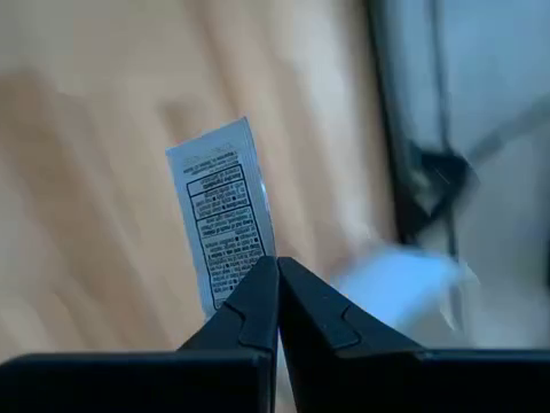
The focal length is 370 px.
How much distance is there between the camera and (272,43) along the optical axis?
0.265m

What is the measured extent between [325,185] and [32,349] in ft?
0.812

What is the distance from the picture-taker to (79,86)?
0.656 feet

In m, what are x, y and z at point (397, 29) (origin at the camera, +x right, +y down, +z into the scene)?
(0.099, -0.145, 0.310)

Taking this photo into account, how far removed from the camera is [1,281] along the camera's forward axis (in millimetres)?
198

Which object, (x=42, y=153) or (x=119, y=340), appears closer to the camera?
(x=42, y=153)

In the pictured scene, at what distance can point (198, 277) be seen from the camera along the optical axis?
4.57 inches

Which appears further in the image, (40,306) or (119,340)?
(119,340)

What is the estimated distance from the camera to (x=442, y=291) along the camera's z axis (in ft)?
1.069

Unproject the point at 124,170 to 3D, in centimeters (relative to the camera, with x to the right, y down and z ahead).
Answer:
(-9.4, -2.3, 22.5)

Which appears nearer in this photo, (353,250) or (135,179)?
(135,179)

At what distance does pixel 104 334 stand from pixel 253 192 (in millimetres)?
191

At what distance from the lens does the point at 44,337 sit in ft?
0.716

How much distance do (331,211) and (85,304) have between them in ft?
0.698

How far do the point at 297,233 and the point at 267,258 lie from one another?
0.219 m

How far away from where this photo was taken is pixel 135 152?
0.226m

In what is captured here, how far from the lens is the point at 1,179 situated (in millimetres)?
188

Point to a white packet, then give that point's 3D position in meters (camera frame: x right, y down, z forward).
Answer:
[220, 209], at (-0.017, 0.001, 0.114)
